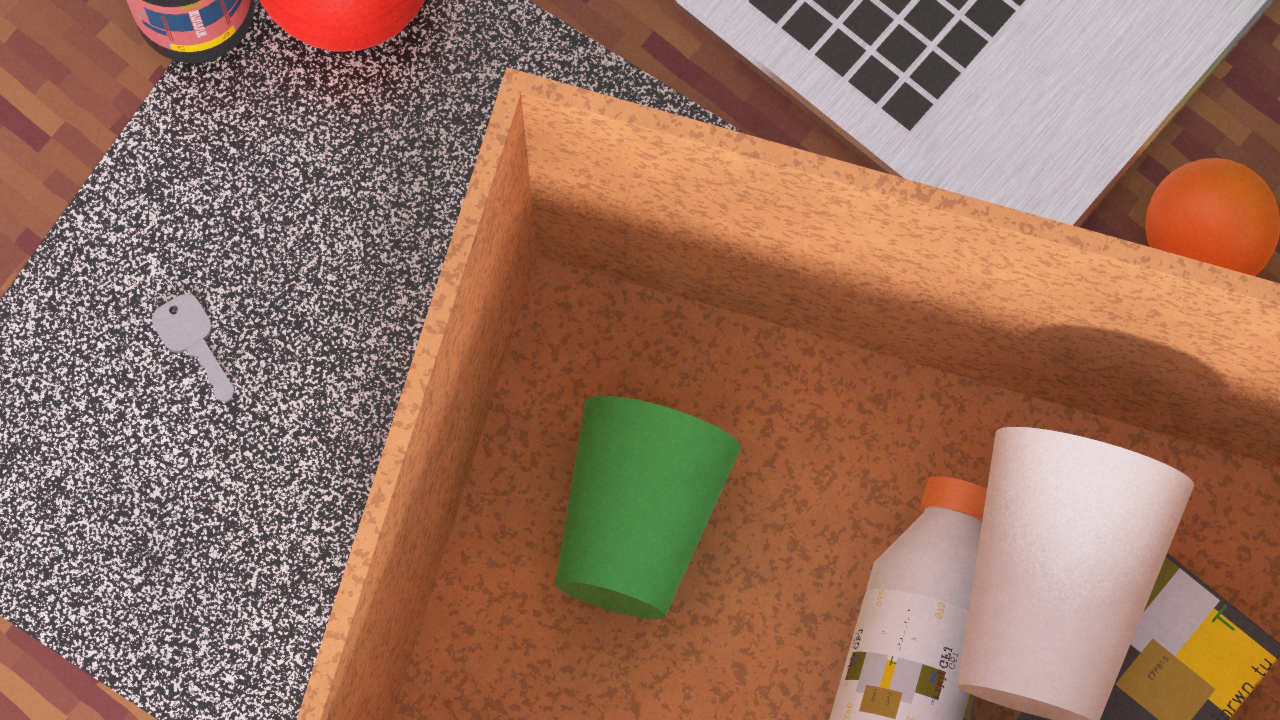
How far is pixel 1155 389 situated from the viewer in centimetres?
141.0

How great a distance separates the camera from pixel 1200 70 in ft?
4.932

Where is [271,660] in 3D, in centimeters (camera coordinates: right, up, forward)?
(-15.5, -12.7, 144.9)

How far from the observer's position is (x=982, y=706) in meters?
1.441

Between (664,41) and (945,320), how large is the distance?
0.672ft

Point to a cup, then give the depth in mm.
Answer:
[639, 503], 1399 mm

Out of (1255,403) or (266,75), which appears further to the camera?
(266,75)

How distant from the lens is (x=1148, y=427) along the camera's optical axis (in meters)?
1.468

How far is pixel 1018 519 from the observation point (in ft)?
4.349

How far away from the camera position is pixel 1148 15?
1.510m

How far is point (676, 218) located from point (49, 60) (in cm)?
31.8

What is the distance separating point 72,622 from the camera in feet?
4.767

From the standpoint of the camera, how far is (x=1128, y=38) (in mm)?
1507

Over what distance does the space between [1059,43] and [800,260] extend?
19.9cm

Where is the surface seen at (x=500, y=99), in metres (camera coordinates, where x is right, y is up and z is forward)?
(-0.052, 0.097, 1.280)

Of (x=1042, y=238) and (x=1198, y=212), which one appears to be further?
(x=1198, y=212)

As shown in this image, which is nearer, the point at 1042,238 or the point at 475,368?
the point at 1042,238

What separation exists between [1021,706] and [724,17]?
347 millimetres

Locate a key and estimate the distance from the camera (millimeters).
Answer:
(191, 338), 1481 millimeters
